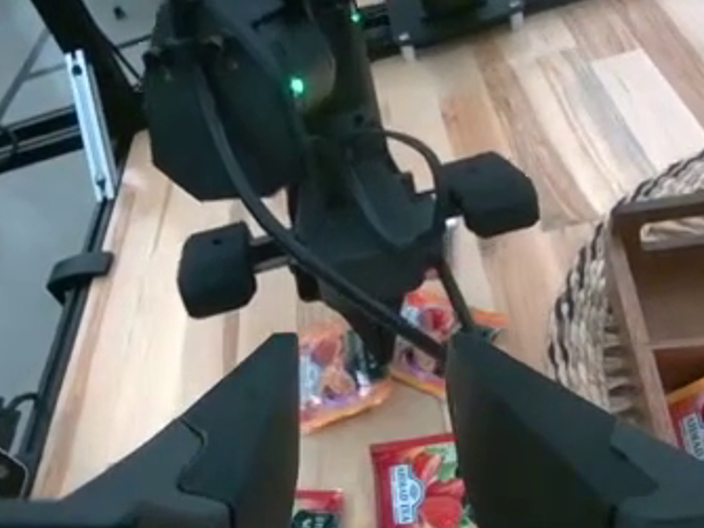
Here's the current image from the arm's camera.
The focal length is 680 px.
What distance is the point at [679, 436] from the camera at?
32.9 cm
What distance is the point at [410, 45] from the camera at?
66.1 cm
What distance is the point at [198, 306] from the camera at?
34.1 cm
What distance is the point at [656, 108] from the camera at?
52.5 cm
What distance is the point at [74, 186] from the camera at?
234.0 cm
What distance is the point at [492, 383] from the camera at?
8.8 cm
